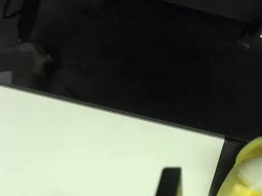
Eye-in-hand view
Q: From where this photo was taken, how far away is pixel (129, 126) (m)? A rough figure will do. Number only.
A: 0.6
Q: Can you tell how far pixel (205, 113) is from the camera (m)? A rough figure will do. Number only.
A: 1.3
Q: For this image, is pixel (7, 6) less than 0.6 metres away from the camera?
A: Nope.
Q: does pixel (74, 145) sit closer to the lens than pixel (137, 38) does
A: Yep.
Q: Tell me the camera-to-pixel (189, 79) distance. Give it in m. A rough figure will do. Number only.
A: 1.3
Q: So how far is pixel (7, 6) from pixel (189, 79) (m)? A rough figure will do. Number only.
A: 0.6
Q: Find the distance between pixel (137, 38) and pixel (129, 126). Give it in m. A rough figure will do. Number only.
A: 0.8
